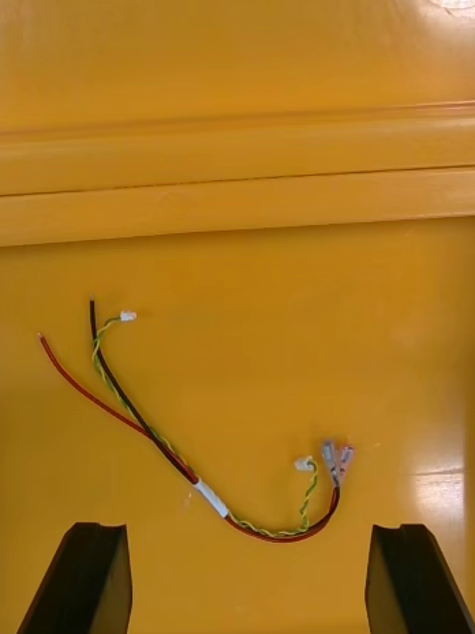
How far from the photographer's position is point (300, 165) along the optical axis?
0.160m

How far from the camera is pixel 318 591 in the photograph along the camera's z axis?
0.293 metres

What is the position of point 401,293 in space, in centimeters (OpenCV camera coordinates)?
(7.4, -1.1, 23.9)

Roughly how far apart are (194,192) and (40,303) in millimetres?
111

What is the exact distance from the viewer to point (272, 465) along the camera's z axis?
267 mm

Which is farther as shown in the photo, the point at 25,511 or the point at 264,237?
the point at 25,511

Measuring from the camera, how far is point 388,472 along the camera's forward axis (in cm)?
27.0

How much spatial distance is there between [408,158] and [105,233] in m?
0.096

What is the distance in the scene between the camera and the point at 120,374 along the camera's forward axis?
250 mm

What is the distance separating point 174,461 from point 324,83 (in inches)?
7.19

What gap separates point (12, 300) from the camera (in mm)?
238

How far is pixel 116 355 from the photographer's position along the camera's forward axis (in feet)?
0.810

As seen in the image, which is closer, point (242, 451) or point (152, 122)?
point (152, 122)

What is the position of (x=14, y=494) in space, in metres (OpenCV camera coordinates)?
(-0.108, 0.086, 0.270)

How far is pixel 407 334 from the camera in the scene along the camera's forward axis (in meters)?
0.246

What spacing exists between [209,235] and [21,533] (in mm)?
178

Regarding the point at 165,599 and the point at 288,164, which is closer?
the point at 288,164

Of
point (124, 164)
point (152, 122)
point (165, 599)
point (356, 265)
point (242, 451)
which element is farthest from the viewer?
point (165, 599)

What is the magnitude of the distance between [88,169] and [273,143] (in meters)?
0.056

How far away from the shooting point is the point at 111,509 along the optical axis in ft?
0.898

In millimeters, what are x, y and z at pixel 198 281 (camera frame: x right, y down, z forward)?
(-17, -16, 236)

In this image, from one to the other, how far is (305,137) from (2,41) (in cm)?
13.1

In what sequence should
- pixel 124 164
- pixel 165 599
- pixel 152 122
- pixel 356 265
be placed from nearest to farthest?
pixel 124 164 < pixel 152 122 < pixel 356 265 < pixel 165 599
